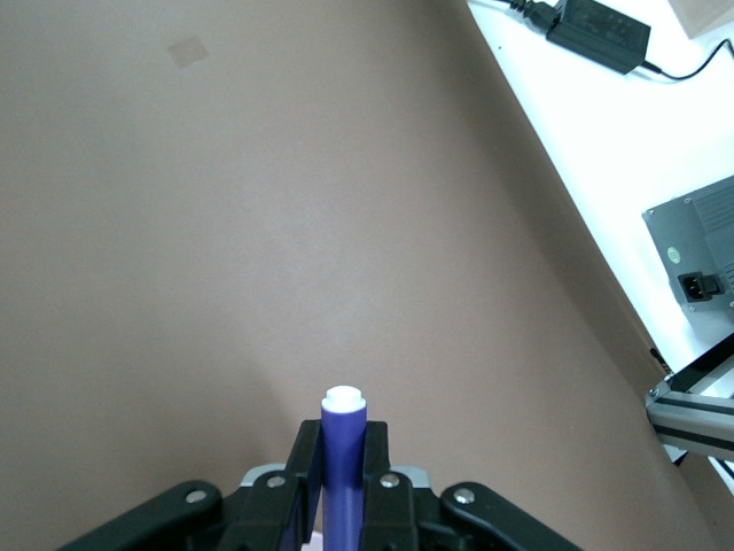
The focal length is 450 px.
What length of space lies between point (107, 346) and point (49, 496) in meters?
0.12

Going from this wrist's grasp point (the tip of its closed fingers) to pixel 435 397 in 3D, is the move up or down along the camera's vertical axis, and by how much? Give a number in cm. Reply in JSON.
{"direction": "down", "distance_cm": 4.1}

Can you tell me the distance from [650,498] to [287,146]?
46.9 cm

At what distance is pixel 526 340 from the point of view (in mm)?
415

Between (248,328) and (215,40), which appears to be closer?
(248,328)

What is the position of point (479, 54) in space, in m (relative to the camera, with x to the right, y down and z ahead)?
(0.111, -0.230, 0.449)

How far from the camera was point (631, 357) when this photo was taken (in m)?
0.43

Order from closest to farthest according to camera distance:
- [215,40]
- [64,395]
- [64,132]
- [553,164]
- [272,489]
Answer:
[272,489]
[64,395]
[64,132]
[215,40]
[553,164]

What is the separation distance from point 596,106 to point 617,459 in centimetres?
36.2

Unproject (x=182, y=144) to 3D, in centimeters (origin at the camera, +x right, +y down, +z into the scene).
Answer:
(-16.2, -11.8, 38.2)

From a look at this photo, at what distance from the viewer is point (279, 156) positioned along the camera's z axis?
1.300 ft

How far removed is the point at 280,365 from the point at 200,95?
247mm

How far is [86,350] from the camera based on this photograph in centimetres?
34.6

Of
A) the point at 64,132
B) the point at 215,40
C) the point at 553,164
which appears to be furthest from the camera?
the point at 553,164

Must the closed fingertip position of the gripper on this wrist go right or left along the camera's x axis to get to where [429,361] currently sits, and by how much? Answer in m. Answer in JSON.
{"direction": "right", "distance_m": 0.063}

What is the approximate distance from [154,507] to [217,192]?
0.32 m

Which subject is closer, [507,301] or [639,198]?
[507,301]

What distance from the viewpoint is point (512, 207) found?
43.2cm

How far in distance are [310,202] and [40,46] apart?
0.847 feet

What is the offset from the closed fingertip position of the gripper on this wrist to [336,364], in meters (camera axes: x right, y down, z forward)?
(-0.019, 0.009, 0.216)

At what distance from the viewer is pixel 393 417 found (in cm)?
38.3

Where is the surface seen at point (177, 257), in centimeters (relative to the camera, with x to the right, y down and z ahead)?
(-16.1, -1.9, 36.8)

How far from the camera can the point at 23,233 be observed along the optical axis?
1.146 ft

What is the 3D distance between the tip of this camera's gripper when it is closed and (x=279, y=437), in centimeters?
22.0

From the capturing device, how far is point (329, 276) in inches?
15.35

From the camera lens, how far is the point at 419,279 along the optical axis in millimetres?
404

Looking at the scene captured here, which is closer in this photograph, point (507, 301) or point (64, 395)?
point (64, 395)
